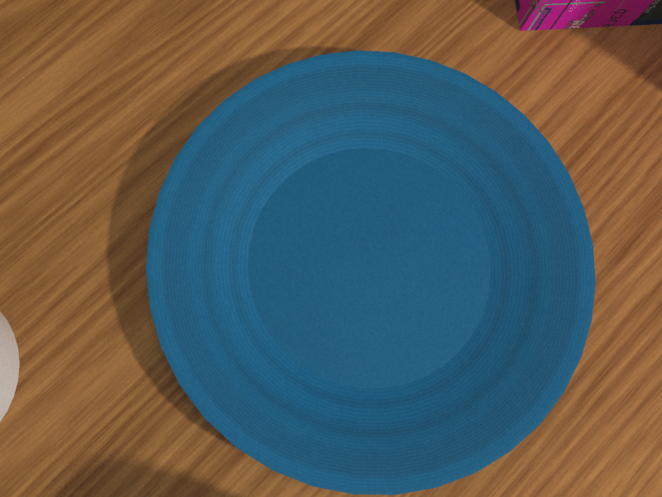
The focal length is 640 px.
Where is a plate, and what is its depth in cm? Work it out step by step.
Pixel: (371, 272)
Edges: (211, 113), (530, 432)
Span in the image = √((530 - 211)² + (432 - 113)²) = 451 px
True span ≈ 21.8 cm
Distance from the camera = focal length · true span / span in the image = 640 · 21.8 / 451 = 30.9 cm
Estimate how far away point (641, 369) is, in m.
0.334
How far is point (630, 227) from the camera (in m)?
0.351
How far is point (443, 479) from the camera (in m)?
0.294
